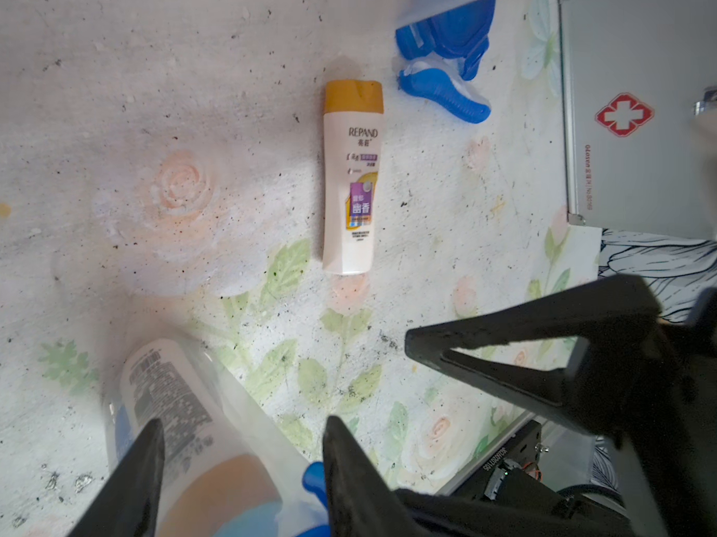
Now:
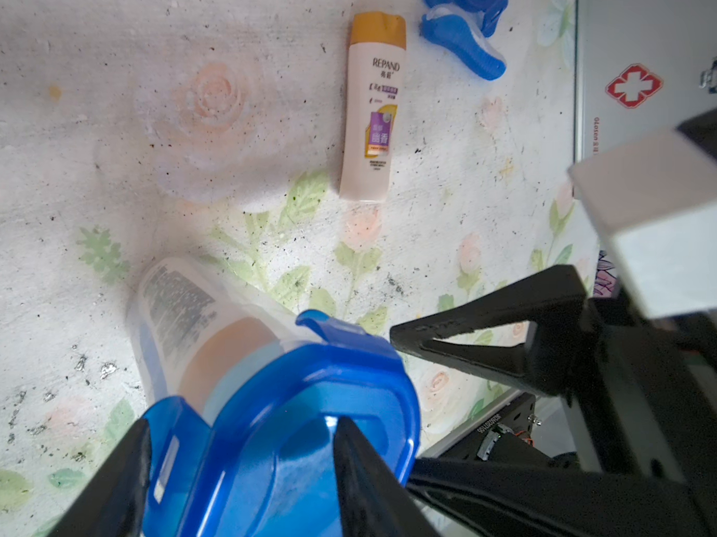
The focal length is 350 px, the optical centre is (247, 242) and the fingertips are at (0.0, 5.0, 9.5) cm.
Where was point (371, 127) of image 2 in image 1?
[351, 199]
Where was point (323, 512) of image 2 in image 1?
out of view
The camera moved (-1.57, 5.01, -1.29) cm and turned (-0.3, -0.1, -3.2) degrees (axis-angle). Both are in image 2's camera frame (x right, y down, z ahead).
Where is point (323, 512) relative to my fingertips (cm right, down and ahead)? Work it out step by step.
Match in image 1: out of view, so can't triangulate
Depth ≈ 10.8 cm
Right of the camera ≈ 2.4 cm
Down from the camera ≈ 7.8 cm
Offset = (right, down, depth) − fingertips = (2.4, 7.8, 10.8) − (0.0, 5.0, 9.5) = (2.4, 2.8, 1.3) cm
Is that point where the fingertips would close? no
